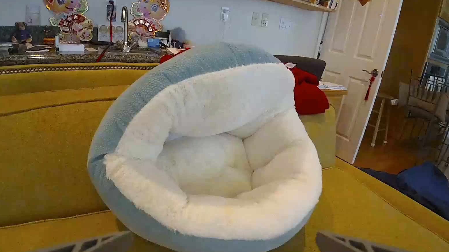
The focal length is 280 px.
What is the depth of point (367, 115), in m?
2.52
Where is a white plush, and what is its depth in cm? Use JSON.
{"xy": [217, 157], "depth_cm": 63.9}
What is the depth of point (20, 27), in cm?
155.0
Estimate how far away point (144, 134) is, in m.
0.40
